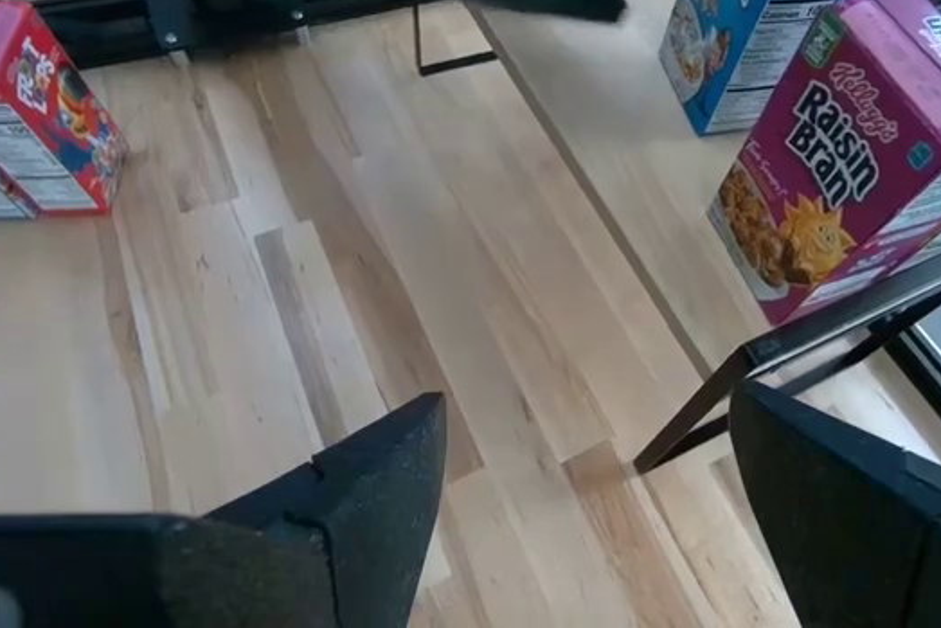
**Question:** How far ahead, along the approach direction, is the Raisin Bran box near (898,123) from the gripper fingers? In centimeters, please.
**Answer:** 9.7 centimeters

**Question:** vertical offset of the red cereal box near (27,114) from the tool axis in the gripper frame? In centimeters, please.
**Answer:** Up: 4.1 centimeters

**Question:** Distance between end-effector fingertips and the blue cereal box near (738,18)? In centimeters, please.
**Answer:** 24.5 centimeters

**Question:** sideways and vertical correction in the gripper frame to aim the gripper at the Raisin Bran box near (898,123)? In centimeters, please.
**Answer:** Right: 10.4 centimeters, up: 4.5 centimeters

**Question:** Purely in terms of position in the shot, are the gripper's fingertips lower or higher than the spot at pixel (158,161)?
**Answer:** Lower

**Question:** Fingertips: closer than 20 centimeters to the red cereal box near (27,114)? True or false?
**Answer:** False

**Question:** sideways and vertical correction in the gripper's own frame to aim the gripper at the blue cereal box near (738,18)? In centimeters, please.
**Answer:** Right: 8.5 centimeters, up: 8.6 centimeters

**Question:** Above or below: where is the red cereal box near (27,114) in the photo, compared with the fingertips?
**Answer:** Above

